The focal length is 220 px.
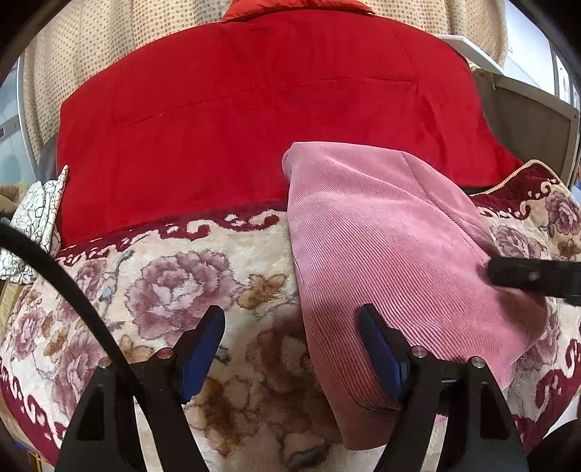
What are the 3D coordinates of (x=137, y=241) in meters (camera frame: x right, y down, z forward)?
(-0.237, -0.011, 0.289)

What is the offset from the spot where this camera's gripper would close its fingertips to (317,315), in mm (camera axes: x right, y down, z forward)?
(18, 6, 1)

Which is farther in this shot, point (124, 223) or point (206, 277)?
point (124, 223)

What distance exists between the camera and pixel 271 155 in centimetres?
38.3

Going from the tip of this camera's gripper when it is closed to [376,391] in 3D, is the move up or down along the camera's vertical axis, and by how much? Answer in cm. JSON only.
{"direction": "down", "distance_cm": 3.0}

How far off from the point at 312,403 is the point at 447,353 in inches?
4.00

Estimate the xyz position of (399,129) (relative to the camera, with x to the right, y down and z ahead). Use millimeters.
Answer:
(226, -246, 368)

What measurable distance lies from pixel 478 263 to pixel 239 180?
37.8cm

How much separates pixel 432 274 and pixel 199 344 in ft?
0.421

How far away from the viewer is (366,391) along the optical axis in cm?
8.3

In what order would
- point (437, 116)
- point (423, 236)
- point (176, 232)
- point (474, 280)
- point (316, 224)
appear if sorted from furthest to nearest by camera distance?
point (437, 116) > point (176, 232) > point (316, 224) > point (423, 236) > point (474, 280)

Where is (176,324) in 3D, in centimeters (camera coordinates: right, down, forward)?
(-11.3, 7.5, 19.2)

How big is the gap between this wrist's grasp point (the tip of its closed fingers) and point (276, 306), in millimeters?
77

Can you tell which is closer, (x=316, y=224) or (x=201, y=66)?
(x=316, y=224)

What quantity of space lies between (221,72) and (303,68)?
0.576 ft

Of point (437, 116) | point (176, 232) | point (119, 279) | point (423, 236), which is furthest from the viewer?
point (437, 116)

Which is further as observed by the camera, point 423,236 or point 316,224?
point 316,224

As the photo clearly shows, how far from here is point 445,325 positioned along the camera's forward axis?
0.292 feet

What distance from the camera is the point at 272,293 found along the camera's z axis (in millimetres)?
215

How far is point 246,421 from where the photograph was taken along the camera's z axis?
125 millimetres

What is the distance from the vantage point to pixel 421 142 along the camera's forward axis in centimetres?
36.7

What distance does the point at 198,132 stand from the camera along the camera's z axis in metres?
0.371

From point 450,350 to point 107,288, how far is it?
34.8cm

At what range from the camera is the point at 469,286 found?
10.2 centimetres

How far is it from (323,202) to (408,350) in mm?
144

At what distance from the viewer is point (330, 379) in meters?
0.104

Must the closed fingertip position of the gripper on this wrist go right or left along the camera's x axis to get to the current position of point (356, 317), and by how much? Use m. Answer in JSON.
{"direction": "right", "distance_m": 0.036}
